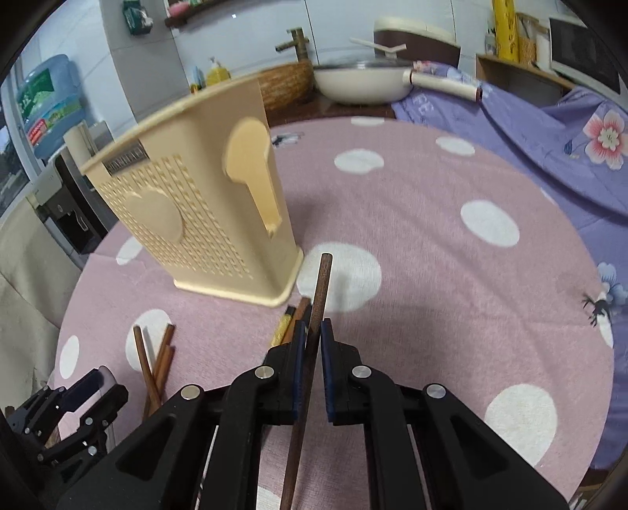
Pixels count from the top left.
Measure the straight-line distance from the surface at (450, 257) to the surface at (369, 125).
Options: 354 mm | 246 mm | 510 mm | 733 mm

354 mm

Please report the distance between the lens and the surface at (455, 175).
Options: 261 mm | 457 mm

261 mm

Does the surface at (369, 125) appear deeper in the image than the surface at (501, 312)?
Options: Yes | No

Yes

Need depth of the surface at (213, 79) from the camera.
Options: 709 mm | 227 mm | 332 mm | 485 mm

709 mm

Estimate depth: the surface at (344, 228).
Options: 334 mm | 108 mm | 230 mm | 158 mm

230 mm

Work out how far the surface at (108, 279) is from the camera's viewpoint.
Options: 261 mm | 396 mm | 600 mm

261 mm

